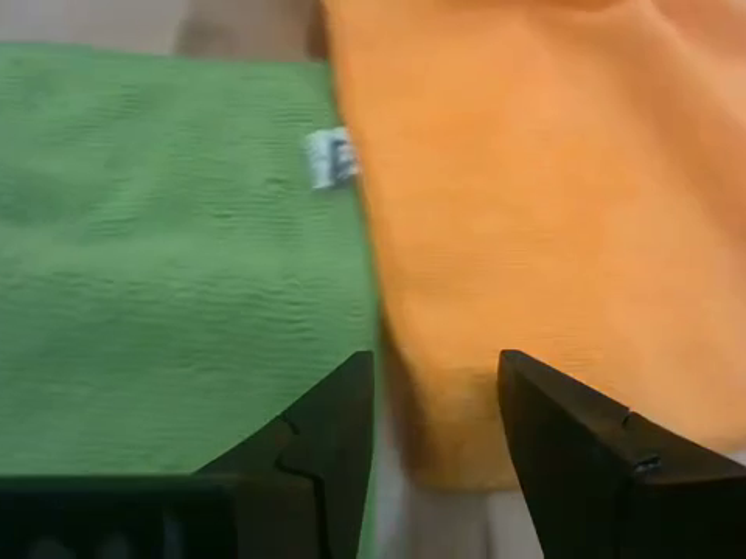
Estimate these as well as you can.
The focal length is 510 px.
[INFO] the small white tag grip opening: 1.4 cm
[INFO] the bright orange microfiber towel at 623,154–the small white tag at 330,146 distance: 10.7 cm
